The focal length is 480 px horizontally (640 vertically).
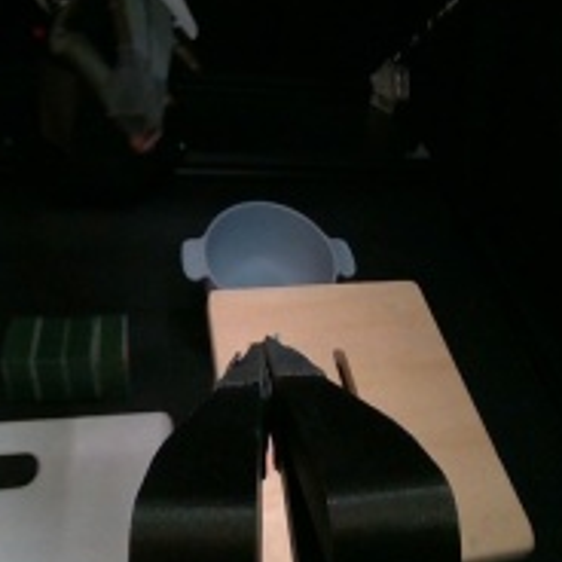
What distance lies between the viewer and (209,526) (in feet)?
0.231

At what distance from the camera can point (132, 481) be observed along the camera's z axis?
342 mm

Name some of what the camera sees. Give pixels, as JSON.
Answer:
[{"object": "pale blue bowl", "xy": [270, 239]}]

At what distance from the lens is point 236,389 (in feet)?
0.350

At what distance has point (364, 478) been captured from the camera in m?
0.078

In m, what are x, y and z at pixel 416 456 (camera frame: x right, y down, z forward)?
(0.023, 0.022, 0.082)

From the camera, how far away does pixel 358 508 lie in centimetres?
7.3

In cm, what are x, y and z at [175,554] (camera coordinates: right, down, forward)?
(-1.6, 3.1, 6.9)

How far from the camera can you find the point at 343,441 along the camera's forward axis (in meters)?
0.088

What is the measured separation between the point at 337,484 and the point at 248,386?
0.036 m

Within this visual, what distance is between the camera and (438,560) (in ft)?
0.238

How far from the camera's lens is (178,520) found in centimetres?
7.1
